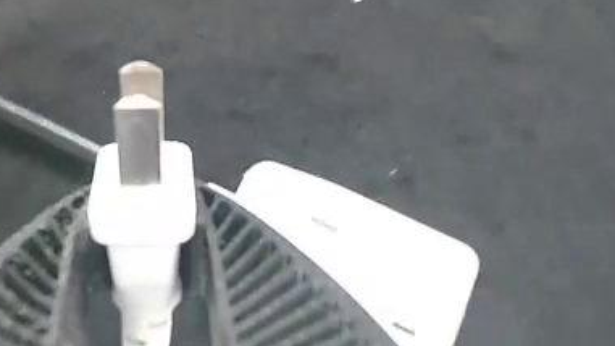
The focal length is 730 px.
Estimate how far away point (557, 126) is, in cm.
18.0
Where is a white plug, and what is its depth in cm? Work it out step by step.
Pixel: (141, 209)
Endpoints: (87, 217), (191, 237)
Size in the image = √((191 − 87)² + (237 − 217)²) = 106 px
Actual size ≈ 1.6 cm
Distance = focal length × actual size / size in the image = 730 × 1.6 / 106 = 11.0 cm
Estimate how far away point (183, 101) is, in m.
0.171
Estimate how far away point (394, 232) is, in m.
0.147
